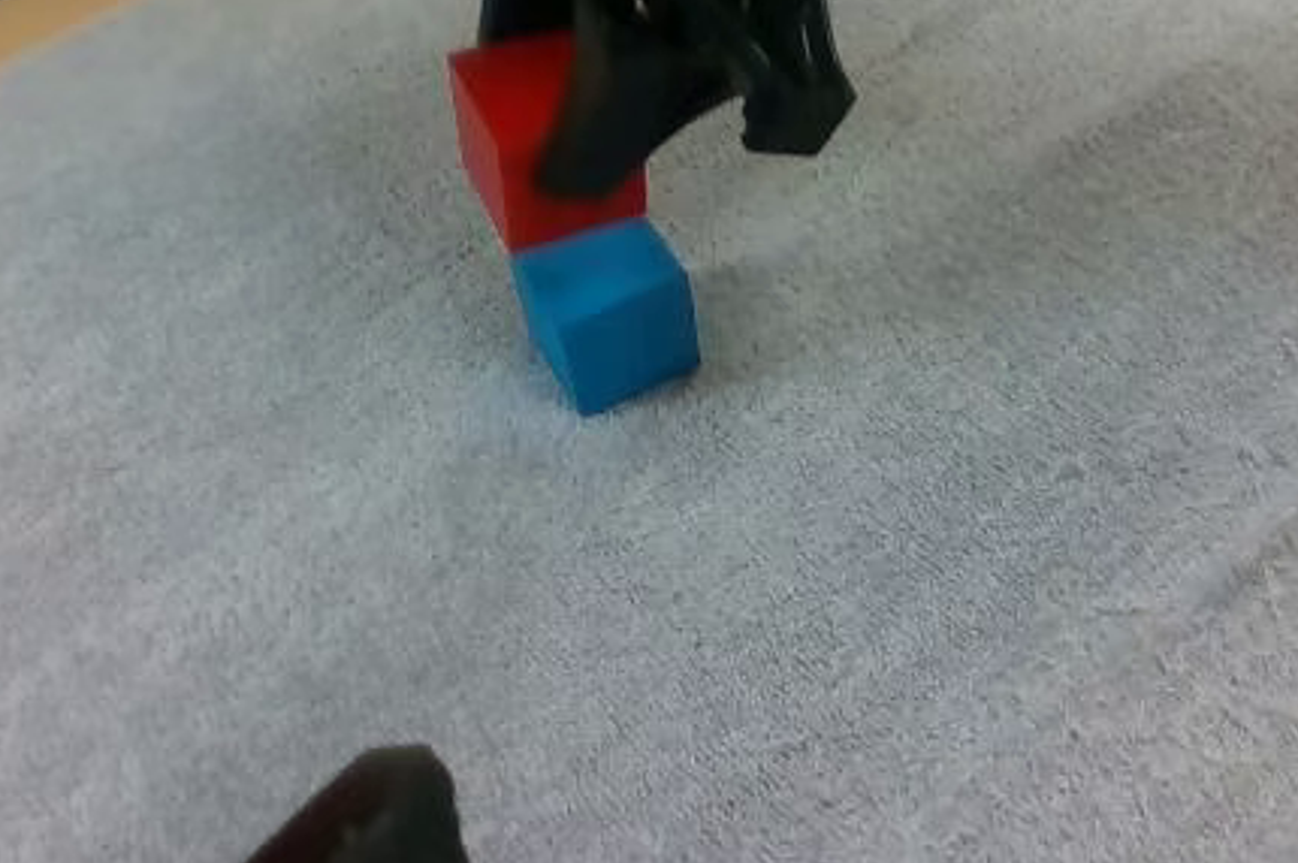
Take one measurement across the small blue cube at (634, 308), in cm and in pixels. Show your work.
Real span ≈ 4.4 cm
Opposite edges: (535, 340), (690, 291)
Apparent span = √((690 − 535)² + (340 − 291)²) = 163 px
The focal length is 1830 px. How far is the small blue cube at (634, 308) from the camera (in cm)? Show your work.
Depth = focal length × real span / apparent span = 1830 × 4.4 / 163 = 49.4 cm
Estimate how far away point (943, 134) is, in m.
0.574
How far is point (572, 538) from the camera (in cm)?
48.1
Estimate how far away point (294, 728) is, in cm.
44.9
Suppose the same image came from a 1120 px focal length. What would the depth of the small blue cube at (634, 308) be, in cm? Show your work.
Depth = focal length × real span / apparent span = 1120 × 4.4 / 163 = 30.2 cm
